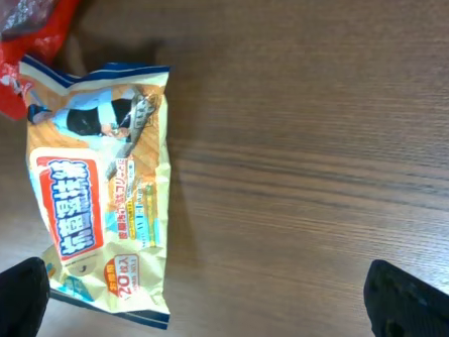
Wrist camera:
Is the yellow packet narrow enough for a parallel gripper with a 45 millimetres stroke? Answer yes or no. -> no
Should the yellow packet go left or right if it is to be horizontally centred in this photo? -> right
